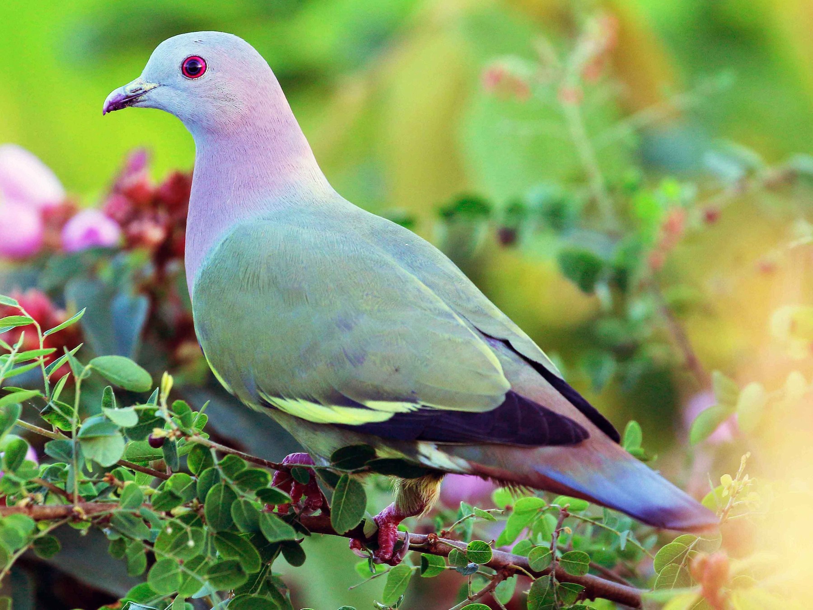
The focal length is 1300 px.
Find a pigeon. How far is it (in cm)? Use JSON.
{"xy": [366, 320], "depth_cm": 45.1}
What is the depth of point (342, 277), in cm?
46.5
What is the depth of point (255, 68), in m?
0.535
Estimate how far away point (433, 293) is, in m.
0.468
